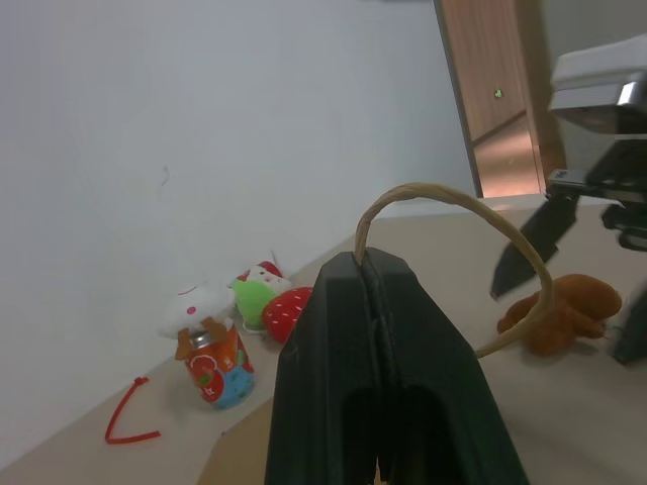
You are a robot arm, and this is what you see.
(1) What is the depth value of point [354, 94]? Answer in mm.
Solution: Approximately 897 mm.
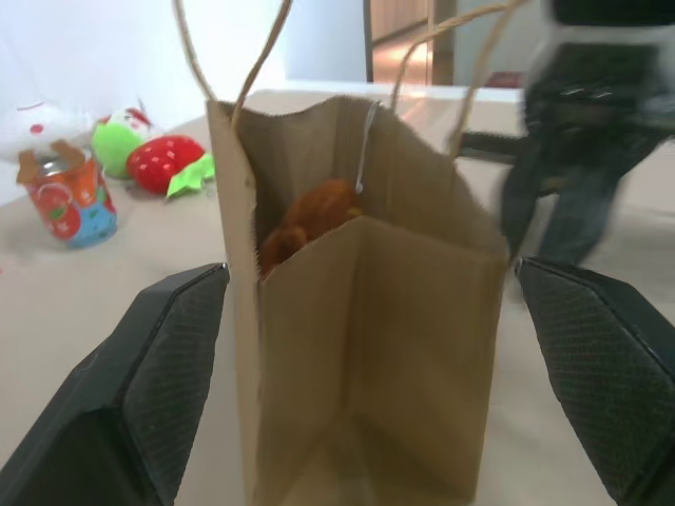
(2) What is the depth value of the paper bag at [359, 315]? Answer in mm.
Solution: Approximately 188 mm.
